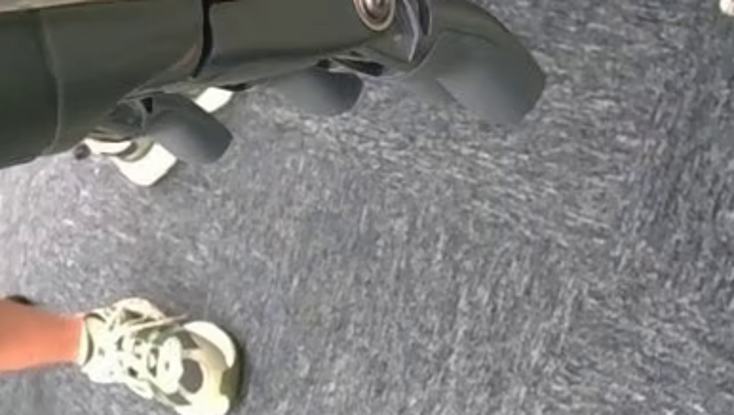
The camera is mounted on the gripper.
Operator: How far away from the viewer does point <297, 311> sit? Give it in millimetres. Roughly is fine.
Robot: The depth is 828 mm.
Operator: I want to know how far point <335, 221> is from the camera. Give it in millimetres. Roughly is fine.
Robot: About 815 mm from the camera.
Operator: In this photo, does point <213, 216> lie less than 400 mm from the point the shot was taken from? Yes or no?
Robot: No.
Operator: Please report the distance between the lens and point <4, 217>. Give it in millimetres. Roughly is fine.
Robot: Roughly 1291 mm.
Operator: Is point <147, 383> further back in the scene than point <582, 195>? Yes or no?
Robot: Yes.
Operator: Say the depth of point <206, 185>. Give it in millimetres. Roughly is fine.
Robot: Roughly 958 mm.
